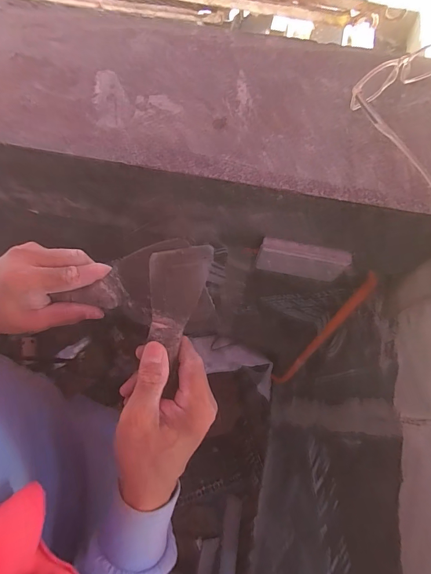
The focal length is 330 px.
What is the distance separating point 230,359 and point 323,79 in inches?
37.55

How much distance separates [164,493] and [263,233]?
11.92 inches

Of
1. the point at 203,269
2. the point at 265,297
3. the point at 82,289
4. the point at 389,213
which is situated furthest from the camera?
the point at 265,297

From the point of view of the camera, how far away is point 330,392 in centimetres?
67.7

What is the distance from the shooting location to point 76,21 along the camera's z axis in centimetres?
41.4

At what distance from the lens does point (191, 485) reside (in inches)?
49.51

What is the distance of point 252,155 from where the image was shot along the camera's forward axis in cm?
35.2

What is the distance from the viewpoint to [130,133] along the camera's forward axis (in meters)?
0.359

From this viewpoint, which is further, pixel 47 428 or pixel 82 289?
pixel 47 428

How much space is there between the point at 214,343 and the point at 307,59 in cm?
92.5

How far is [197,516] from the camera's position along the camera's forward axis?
120.6cm

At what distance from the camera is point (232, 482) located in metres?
1.286

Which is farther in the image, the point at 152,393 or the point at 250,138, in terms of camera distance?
the point at 250,138

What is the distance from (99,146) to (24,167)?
4.33 inches

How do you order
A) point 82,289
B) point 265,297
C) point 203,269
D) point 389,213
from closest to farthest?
1. point 203,269
2. point 82,289
3. point 389,213
4. point 265,297

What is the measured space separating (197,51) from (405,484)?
564mm

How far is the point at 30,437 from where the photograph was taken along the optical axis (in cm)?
32.0

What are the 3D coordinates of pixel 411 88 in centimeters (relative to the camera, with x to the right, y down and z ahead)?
(23.0, -23.4, 38.9)

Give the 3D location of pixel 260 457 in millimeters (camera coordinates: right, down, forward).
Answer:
(172, 657, 1270)

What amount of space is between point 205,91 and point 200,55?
58mm

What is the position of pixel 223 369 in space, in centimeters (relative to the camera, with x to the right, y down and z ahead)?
(3.0, 29.9, 119.6)

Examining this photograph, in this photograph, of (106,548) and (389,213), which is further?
(389,213)

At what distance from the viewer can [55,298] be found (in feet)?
1.008
